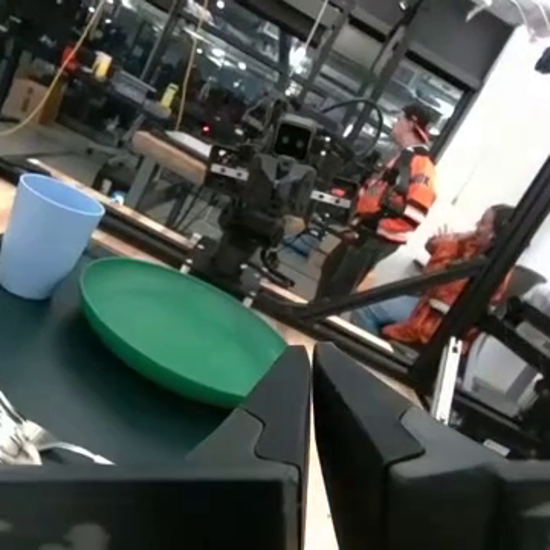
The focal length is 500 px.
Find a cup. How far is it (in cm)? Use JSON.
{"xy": [55, 214], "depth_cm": 41.9}
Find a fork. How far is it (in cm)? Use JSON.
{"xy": [32, 430], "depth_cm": 31.4}
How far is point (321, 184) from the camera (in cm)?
61.8
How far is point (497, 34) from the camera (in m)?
4.673
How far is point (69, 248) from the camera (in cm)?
44.8
